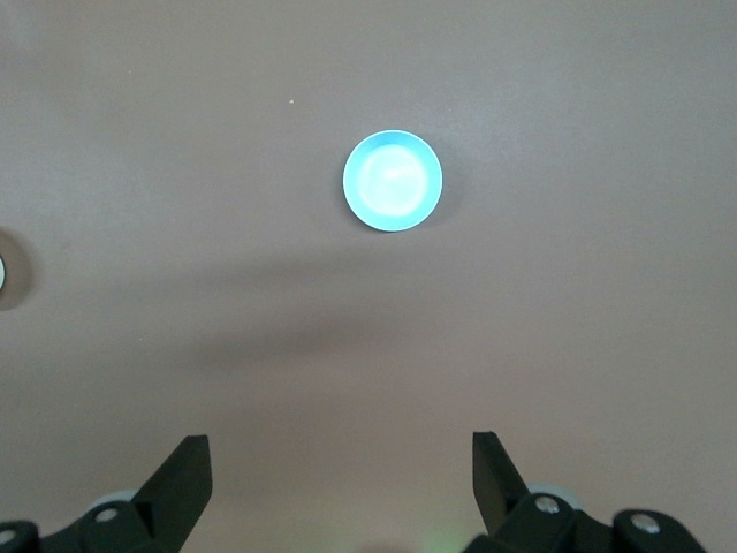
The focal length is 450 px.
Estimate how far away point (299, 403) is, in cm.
64.4
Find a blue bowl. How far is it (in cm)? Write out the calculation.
Position in the image: (394, 181)
Endpoints: (392, 130), (392, 232)
Size in the image = 232 - 130 = 102 px
Real size ≈ 12.6 cm
Depth = focal length * real size / size in the image = 450 * 12.6 / 102 = 55.6 cm
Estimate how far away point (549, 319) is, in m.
0.610
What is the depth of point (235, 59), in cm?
55.3
